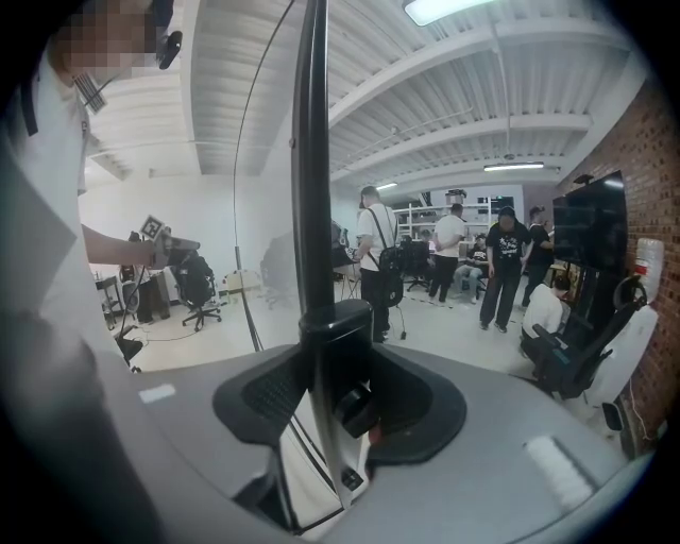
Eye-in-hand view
Could you estimate how far the point at x=483, y=254 is from the camera?
8.0 feet
For my depth test, please say which of the point at x=349, y=220 and the point at x=226, y=299 is the farther object.
The point at x=349, y=220
From the camera, how far is the point at x=230, y=253?
10.3 feet
quick q: the point at x=198, y=208 under 21 feet from the cam?
Yes
Give me the depth of the point at x=352, y=154.
9.8 feet
